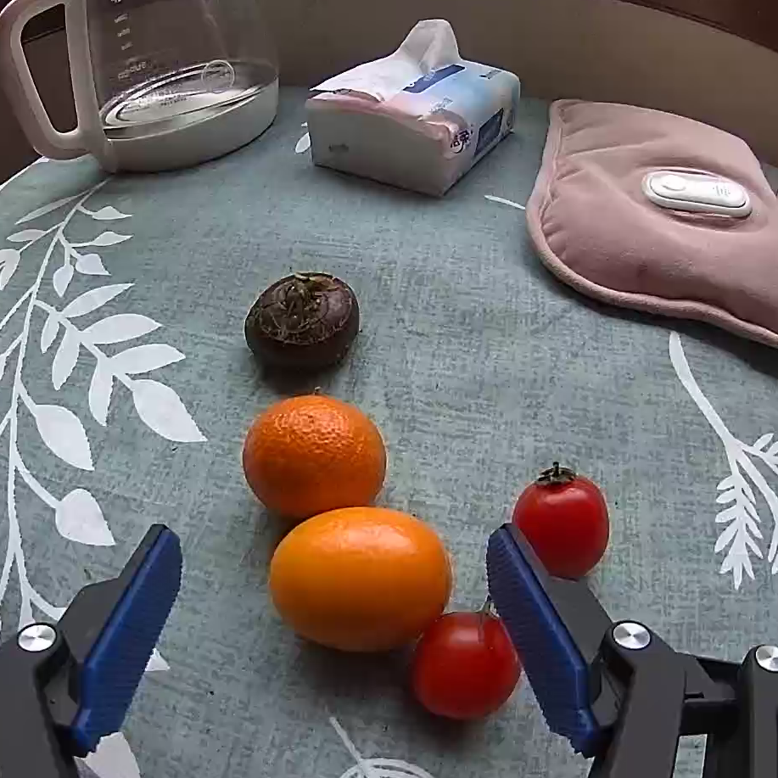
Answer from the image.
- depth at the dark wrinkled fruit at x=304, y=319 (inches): 7
